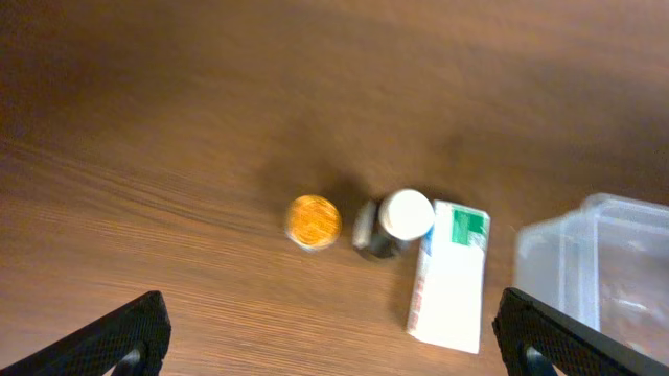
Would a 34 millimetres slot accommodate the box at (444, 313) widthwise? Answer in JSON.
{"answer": false}
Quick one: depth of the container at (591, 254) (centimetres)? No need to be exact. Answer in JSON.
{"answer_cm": 24}
